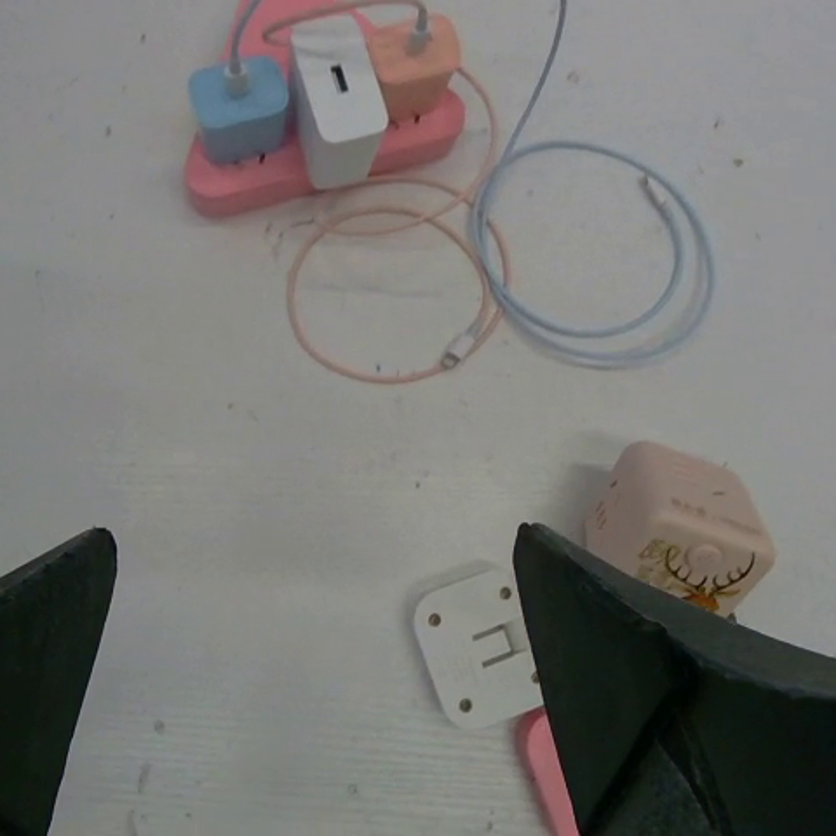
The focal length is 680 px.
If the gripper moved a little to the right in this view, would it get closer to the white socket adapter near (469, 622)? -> Yes.
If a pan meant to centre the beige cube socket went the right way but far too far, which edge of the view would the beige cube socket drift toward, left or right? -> Left.
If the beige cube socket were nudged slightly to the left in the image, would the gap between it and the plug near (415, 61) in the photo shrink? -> Yes.
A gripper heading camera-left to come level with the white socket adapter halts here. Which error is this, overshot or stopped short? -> Overshot.
